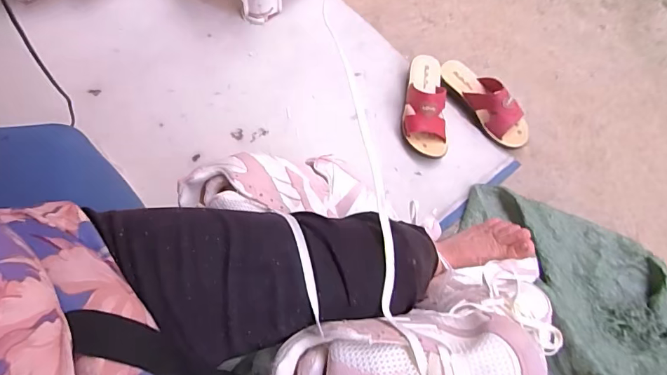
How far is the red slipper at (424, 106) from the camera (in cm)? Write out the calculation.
Opposite edges: (422, 55), (425, 156)
True size parallel to the image plane ≈ 20.6 cm
Size in pixels = √((425 - 422)² + (156 - 55)²) = 101 px
Focal length ≈ 420 px
Distance from the camera = focal length × true size / size in pixels = 420 × 20.6 / 101 = 85.7 cm
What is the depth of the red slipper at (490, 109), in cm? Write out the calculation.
Opposite edges: (452, 59), (523, 145)
True size parallel to the image plane ≈ 23.0 cm
Size in pixels = √((523 - 452)² + (145 - 59)²) = 112 px
Distance from the camera = focal length × true size / size in pixels = 420 × 23.0 / 112 = 86.2 cm
